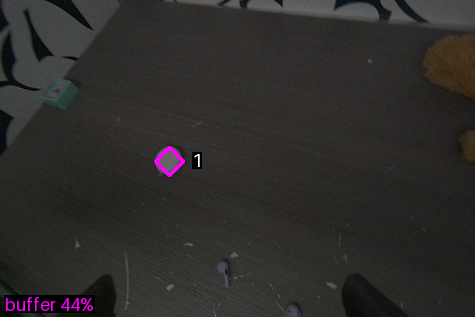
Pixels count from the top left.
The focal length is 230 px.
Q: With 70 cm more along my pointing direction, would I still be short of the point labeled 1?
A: No
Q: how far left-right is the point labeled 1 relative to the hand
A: Should be 10.8 cm to the left.
